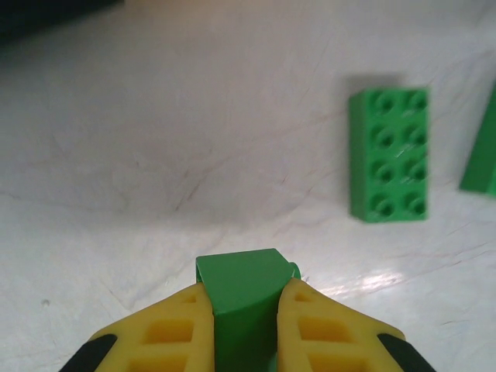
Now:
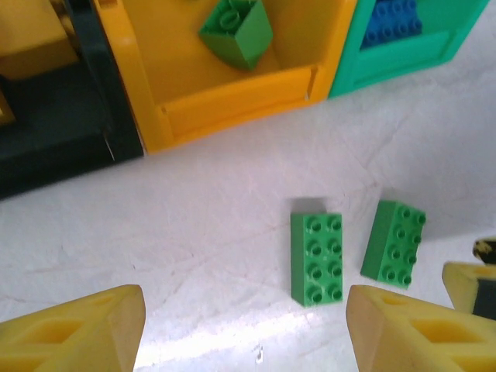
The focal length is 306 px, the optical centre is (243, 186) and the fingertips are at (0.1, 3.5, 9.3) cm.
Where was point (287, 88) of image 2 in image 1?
out of view
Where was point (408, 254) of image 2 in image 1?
out of view
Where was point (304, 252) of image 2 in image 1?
[367, 143]
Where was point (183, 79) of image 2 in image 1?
out of view
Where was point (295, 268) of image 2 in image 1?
[355, 173]
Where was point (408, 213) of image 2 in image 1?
out of view
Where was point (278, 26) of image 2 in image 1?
out of view
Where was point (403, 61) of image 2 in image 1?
out of view
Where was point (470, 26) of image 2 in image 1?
out of view
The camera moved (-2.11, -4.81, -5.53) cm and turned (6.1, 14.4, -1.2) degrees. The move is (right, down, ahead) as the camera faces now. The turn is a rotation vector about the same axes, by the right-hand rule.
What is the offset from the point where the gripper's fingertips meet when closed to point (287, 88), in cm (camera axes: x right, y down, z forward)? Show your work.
In image 1: out of view, so can't triangulate
Estimated depth ≈ 18.1 cm
Right of the camera = (x − centre x) × depth ÷ focal length = (287 − 243) × 18.1 ÷ 306 = 2.6 cm
Down from the camera = (y − centre y) × depth ÷ focal length = (88 − 186) × 18.1 ÷ 306 = -5.8 cm
Offset = (right, down, depth) − fingertips = (2.6, -5.8, 18.1) − (0.1, 3.5, 9.3) = (2.5, -9.3, 8.8) cm
Between the fingers? no
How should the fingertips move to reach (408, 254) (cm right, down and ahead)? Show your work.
In image 1: out of view, so can't triangulate
Estimated depth ≈ 23.2 cm
Right of the camera = (x − centre x) × depth ÷ focal length = (408 − 243) × 23.2 ÷ 306 = 12.5 cm
Down from the camera = (y − centre y) × depth ÷ focal length = (254 − 186) × 23.2 ÷ 306 = 5.2 cm
Offset = (right, down, depth) − fingertips = (12.5, 5.2, 23.2) − (0.1, 3.5, 9.3) = (12.4, 1.7, 13.9) cm
Between the fingers? no
